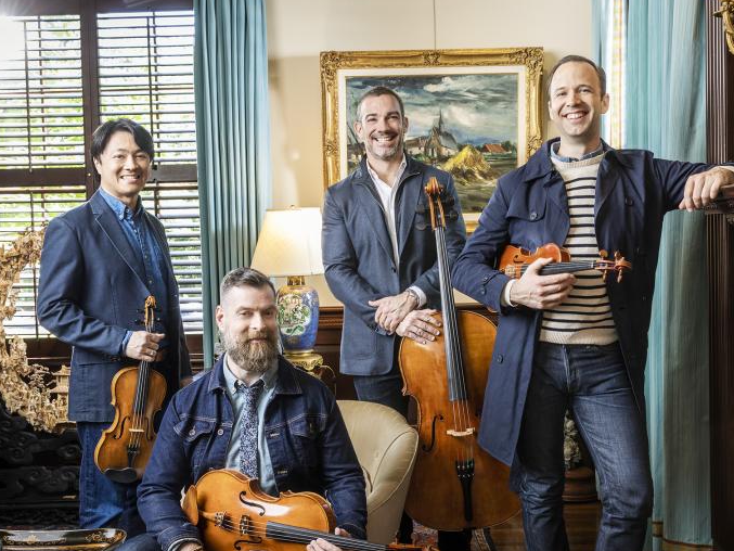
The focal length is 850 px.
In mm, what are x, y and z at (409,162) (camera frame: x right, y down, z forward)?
(138, -368, 2772)

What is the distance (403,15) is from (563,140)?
224cm

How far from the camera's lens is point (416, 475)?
250 cm

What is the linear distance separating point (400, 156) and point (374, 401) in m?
0.79

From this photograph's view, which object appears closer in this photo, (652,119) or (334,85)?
(652,119)

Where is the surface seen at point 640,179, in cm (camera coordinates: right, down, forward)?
(70, -25, 217)

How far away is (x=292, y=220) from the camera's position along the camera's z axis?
3826 mm

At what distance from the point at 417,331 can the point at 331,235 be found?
1.53ft

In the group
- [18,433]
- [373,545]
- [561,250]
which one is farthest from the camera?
[18,433]

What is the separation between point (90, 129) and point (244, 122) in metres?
0.84

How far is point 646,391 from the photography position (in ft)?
10.2

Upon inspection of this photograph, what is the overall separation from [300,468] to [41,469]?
211 centimetres

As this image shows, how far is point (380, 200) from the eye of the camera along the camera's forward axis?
2.73 meters

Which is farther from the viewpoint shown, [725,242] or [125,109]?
[125,109]

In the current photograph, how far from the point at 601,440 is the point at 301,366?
5.72ft

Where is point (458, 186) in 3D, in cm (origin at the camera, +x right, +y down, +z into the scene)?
(46, -45, 427)

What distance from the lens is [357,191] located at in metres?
2.75

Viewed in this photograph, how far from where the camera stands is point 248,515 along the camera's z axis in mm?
1901

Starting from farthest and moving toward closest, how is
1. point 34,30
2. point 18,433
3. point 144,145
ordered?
point 34,30
point 18,433
point 144,145

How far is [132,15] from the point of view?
4.41 meters

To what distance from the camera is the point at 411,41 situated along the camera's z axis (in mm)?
4277

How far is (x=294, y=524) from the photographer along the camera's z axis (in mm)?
1881
